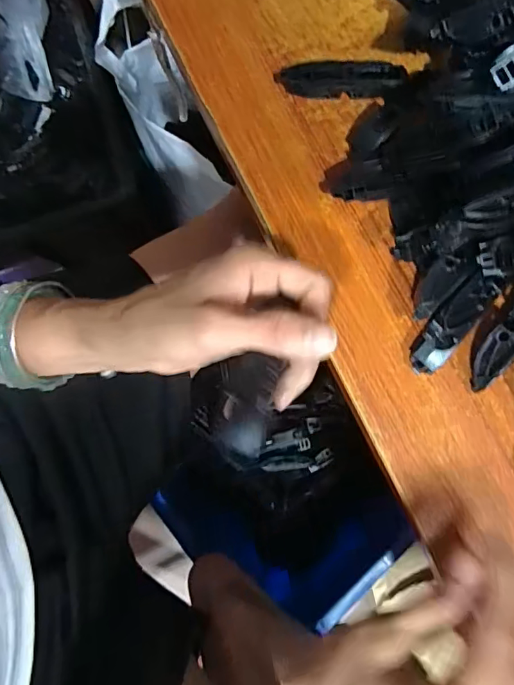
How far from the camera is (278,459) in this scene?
68.5cm

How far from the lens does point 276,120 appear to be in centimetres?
30.8

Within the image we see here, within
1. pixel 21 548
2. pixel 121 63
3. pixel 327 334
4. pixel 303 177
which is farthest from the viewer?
pixel 121 63

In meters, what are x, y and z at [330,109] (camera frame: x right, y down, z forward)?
(0.050, -0.158, 0.310)

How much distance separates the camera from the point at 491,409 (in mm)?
279

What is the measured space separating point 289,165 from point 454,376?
0.551 ft

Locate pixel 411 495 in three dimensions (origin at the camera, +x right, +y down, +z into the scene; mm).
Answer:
(88, 84, 278)

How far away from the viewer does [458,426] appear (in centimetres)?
27.9

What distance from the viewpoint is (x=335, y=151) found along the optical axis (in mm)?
307

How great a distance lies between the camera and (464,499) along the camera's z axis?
272 millimetres

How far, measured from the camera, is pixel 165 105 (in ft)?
2.514

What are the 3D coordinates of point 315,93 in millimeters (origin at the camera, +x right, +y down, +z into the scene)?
(40, -169, 309)

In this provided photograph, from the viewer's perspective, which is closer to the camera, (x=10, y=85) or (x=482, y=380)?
(x=482, y=380)

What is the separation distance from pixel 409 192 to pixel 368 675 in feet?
0.774

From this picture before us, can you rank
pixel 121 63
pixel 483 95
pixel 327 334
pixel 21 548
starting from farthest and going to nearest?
1. pixel 121 63
2. pixel 21 548
3. pixel 483 95
4. pixel 327 334

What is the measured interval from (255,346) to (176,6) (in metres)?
0.270

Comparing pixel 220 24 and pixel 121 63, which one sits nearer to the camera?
pixel 220 24

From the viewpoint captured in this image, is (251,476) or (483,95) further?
(251,476)

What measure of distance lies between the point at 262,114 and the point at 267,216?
0.229 ft

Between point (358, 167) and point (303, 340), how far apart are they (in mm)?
135

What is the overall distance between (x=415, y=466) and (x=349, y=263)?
0.125 m

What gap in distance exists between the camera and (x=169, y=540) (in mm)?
878

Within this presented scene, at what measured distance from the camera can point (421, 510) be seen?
0.276m
